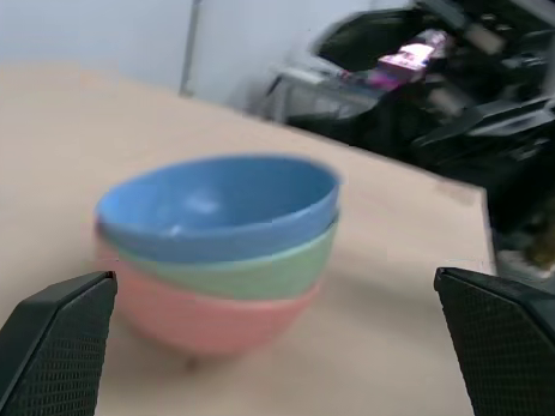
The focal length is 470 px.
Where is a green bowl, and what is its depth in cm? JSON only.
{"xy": [258, 270], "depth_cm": 22.0}
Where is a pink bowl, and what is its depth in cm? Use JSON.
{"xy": [199, 313], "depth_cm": 22.5}
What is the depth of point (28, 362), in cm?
6.4
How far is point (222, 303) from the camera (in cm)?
22.3
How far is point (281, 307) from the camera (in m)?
0.24
